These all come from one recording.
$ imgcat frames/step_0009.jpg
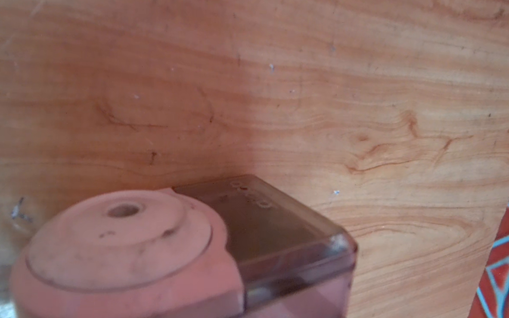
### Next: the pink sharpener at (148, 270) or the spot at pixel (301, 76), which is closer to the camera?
the pink sharpener at (148, 270)

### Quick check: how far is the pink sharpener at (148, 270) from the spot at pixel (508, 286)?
362 millimetres

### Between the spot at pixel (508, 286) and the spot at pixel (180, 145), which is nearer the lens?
the spot at pixel (180, 145)

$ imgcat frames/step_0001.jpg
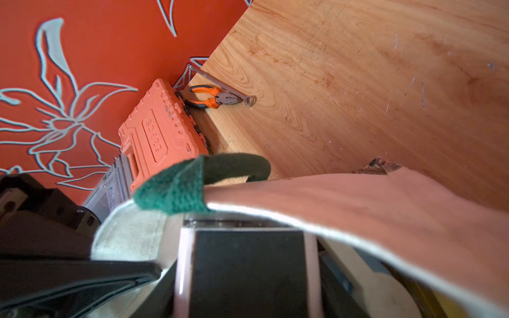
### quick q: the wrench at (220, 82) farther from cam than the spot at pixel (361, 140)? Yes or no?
yes

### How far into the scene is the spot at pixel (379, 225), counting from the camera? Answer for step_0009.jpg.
185 millimetres

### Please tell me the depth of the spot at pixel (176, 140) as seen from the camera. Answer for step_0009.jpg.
104 millimetres

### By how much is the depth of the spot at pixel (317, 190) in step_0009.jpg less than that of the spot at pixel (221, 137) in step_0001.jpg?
228 millimetres

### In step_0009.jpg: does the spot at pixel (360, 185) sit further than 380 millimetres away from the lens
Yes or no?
no

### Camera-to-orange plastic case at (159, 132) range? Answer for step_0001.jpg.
381 millimetres

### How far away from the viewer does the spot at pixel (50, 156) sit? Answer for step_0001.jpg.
452 millimetres

